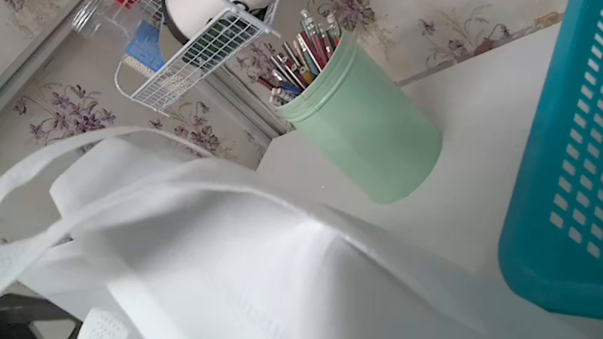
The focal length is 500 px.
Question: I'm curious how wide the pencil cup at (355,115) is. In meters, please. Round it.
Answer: 0.10

